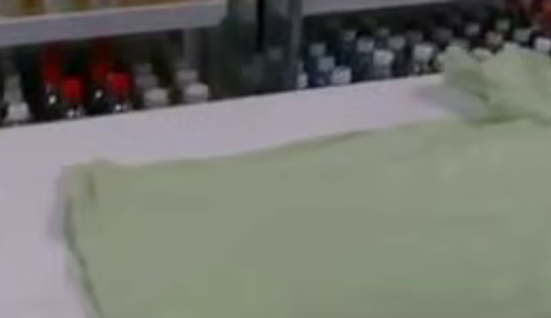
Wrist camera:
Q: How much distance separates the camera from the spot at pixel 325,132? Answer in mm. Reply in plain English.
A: Measured from the camera, the spot at pixel 325,132 is 538 millimetres away.
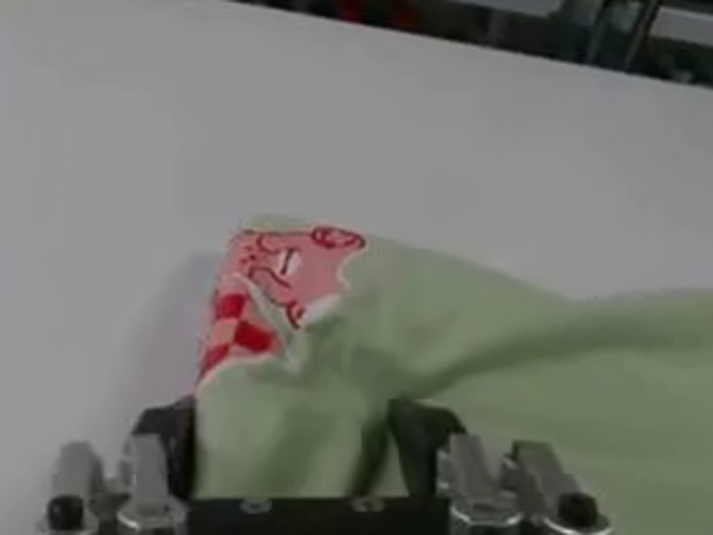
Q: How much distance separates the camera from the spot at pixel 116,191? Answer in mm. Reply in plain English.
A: Measured from the camera, the spot at pixel 116,191 is 308 millimetres away.
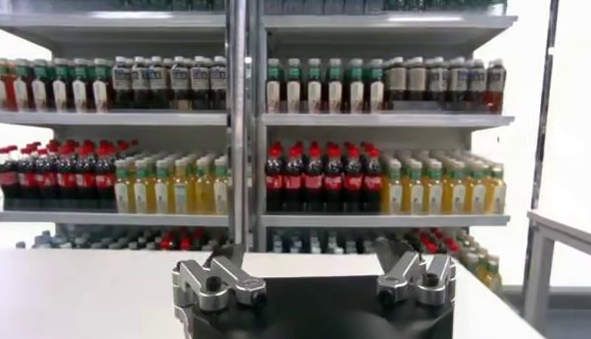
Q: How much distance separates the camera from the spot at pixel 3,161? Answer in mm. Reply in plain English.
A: Measured from the camera, the spot at pixel 3,161 is 1211 millimetres away.
